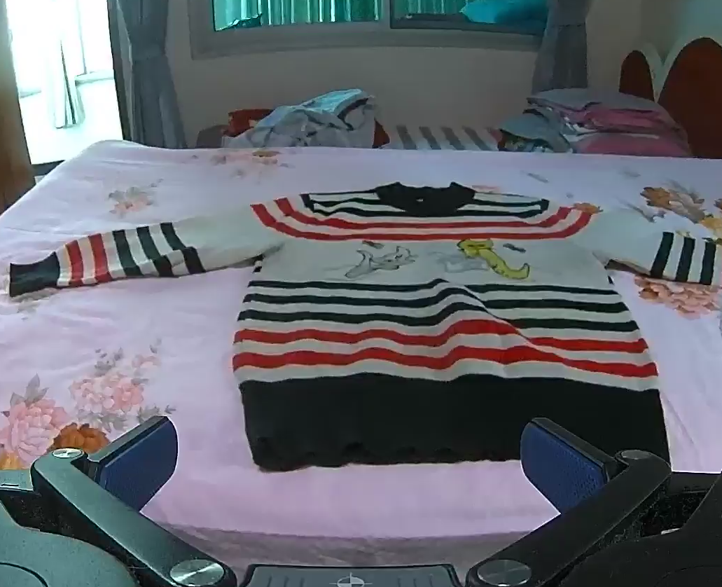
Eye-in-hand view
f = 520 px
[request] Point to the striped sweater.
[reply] <443, 316>
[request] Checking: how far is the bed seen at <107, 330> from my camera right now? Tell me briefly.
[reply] Relative to the camera, the bed seen at <107, 330> sits at a depth of 530 mm.
